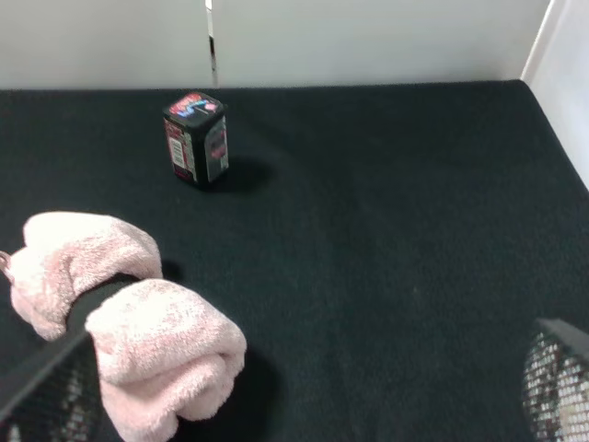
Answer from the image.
The physical width of the small box comes out to 5.4 cm.
The small box sits 48.7 cm from the camera.
The maximum extent of the small box is roughly 8.6 cm.
